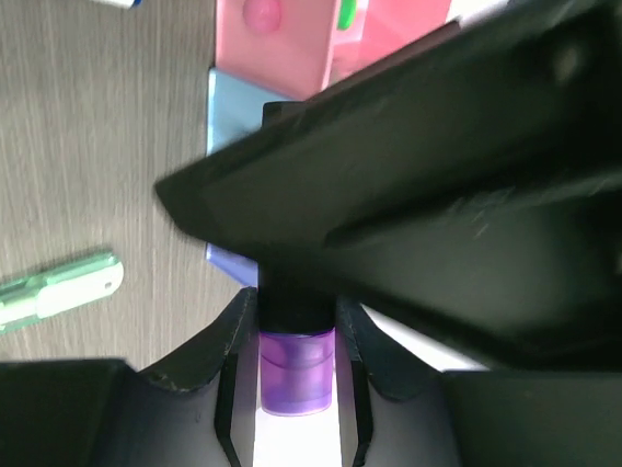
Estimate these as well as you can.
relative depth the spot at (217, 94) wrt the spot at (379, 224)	18cm
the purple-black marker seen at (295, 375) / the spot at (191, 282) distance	21cm
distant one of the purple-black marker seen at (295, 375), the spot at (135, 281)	the spot at (135, 281)
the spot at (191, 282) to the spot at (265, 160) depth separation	26cm
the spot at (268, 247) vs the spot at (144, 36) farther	the spot at (144, 36)
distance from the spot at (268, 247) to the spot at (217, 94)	20cm
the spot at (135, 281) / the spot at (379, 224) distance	25cm
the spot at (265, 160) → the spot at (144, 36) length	17cm
